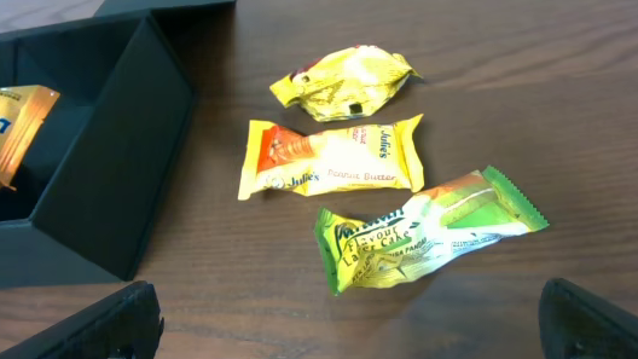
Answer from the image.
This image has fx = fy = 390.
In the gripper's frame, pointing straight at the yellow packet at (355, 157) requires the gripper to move down.
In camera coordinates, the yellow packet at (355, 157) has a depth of 252 millimetres.
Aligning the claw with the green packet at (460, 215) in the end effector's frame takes 62 millimetres to the right and 39 millimetres down.
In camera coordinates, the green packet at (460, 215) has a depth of 209 millimetres.
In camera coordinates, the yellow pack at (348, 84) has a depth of 294 millimetres.
